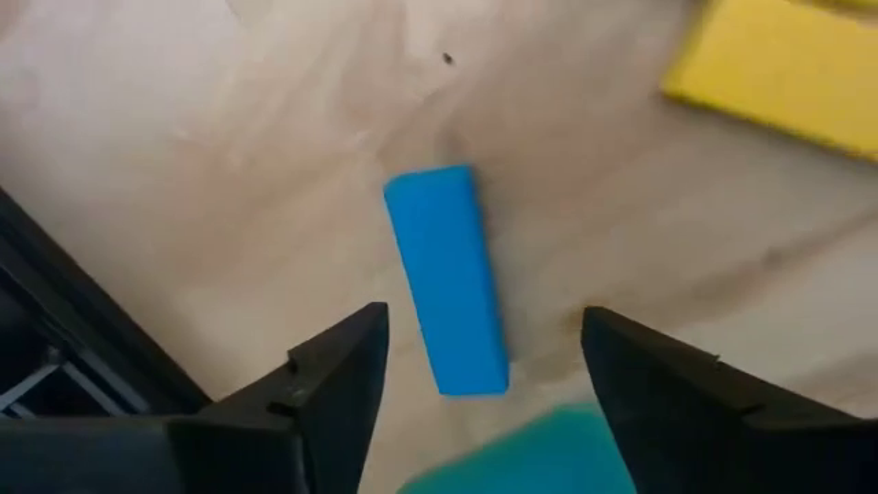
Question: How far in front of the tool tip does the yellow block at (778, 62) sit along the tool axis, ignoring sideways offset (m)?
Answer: approximately 0.013m

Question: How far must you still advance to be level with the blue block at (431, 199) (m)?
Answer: approximately 0.027m

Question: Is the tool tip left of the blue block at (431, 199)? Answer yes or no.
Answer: no

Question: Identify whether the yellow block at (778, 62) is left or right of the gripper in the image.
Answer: right

